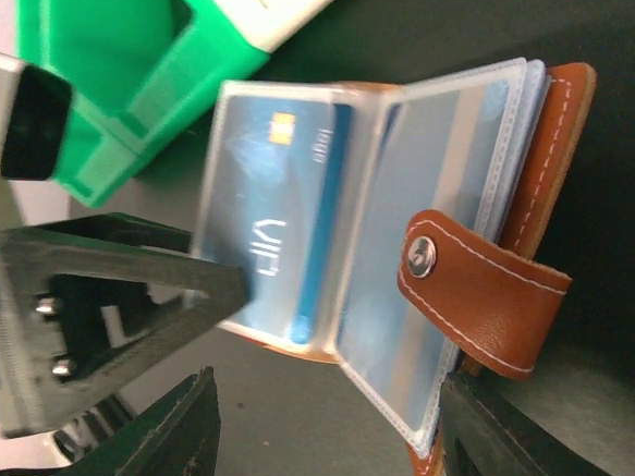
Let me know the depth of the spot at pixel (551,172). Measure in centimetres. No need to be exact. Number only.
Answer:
8
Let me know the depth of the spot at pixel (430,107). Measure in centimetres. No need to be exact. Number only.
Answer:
11
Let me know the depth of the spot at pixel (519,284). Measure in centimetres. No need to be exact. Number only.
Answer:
8
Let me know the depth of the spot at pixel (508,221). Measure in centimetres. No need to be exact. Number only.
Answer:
9
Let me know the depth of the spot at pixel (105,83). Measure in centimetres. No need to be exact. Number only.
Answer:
24
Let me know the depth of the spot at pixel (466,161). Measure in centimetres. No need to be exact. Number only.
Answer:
10
